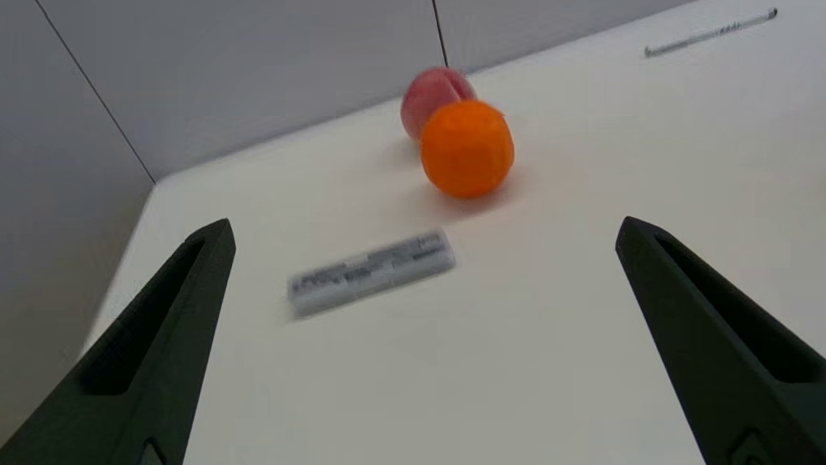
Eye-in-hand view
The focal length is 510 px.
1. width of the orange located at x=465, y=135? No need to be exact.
3 inches
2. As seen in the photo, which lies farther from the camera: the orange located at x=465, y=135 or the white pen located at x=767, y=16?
the white pen
